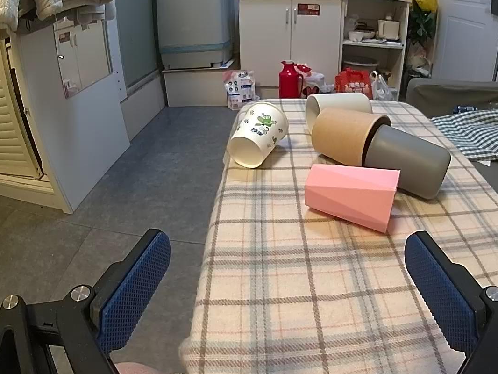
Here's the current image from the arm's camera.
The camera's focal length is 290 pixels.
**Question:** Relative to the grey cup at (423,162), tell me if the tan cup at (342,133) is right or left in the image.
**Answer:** left

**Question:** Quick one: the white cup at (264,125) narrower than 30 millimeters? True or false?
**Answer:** false

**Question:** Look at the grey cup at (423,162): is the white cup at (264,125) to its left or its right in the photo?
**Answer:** left

